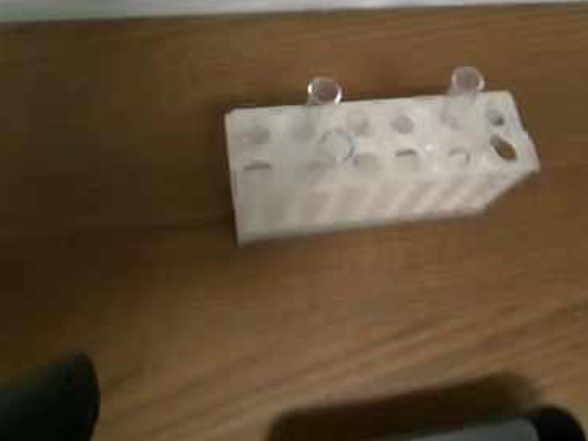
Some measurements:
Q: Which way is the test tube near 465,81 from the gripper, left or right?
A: right
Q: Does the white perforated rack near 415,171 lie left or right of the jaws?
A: right
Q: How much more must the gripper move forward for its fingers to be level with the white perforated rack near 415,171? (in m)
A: 0.212
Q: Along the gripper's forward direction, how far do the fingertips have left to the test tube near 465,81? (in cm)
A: 22.9
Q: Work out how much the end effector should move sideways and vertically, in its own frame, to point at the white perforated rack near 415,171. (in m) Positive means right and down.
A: 0.025, 0.053
